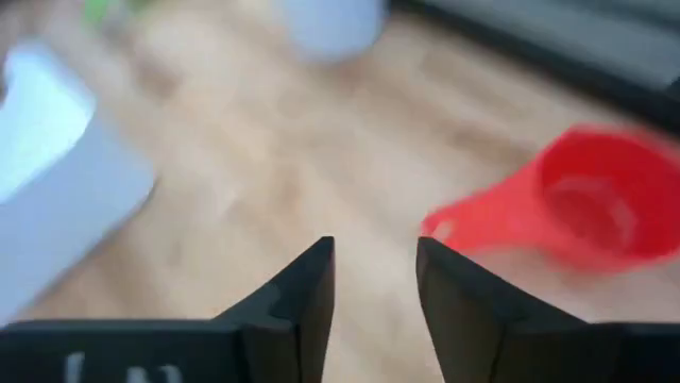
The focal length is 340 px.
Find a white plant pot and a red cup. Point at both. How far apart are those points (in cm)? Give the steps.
White plant pot: at (334, 26), depth ≈ 28.5 cm
Red cup: at (587, 206), depth ≈ 22.3 cm
Offset across the image ≈ 22.6 cm
Depth offset = 28.5 - 22.3 = 6.2 cm
Straight-line distance = sqrt(offset across the image^2 + depth offset^2) = sqrt(22.6^2 + 6.2^2) = 23.4 cm
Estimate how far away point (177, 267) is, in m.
0.250
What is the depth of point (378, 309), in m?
0.218
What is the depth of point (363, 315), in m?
0.218
